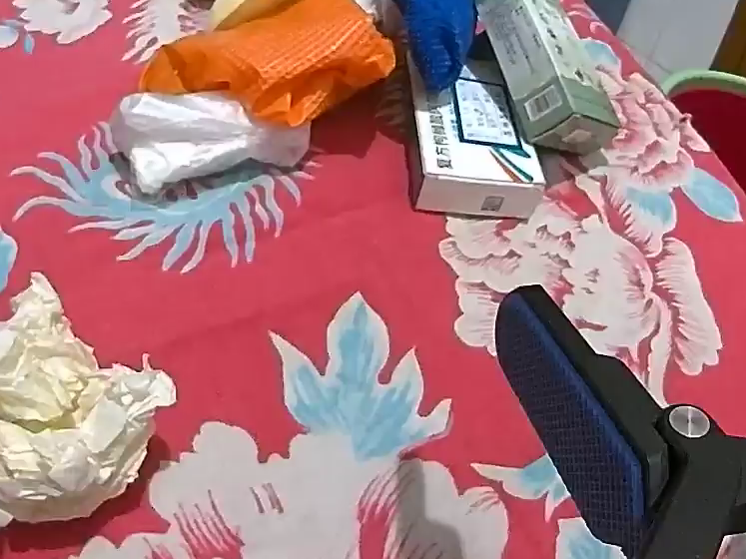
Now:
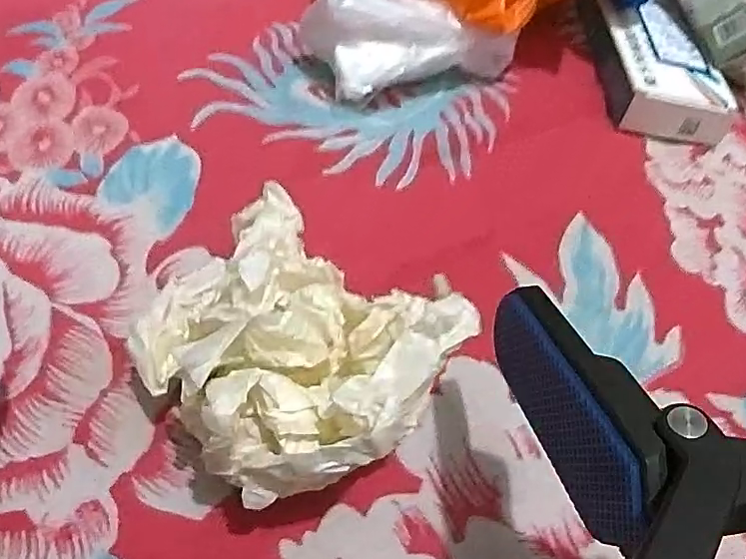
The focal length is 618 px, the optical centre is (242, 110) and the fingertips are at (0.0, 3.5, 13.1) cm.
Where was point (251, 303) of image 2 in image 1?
out of view
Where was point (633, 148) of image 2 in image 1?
[431, 226]
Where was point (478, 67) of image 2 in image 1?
[274, 158]
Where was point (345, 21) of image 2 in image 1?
[137, 125]
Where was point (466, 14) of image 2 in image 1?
[254, 112]
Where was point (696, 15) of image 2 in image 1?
[511, 91]
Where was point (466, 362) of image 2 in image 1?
[219, 426]
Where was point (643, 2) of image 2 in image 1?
[453, 83]
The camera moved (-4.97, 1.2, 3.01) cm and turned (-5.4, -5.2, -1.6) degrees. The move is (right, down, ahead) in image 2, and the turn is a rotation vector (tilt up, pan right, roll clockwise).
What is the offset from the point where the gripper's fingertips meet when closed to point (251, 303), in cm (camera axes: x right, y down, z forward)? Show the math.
In image 1: out of view, so can't triangulate
Estimated depth ≈ 11.1 cm
Right of the camera = (x - centre x) × depth / focal length = (251 - 242) × 11.1 / 618 = 0.2 cm
Down from the camera = (y - centre y) × depth / focal length = (303 - 110) × 11.1 / 618 = 3.5 cm
From the fingertips = (right, down, depth) - fingertips = (0.2, 3.5, 11.1) - (0.0, 3.5, 13.1) = (0.2, 0.0, -2.0) cm
Is that point where the fingertips would close? yes
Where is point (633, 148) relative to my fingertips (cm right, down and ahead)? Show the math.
In image 1: (431, 226)
Lens distortion: too large to triangulate
Estimated depth ≈ 18.9 cm
Right of the camera ≈ 14.0 cm
Down from the camera ≈ 1.4 cm
From the fingertips = (right, down, depth) - fingertips = (14.0, 1.4, 18.9) - (0.0, 3.5, 13.1) = (14.0, -2.1, 5.8) cm
Is that point where the fingertips would close? no
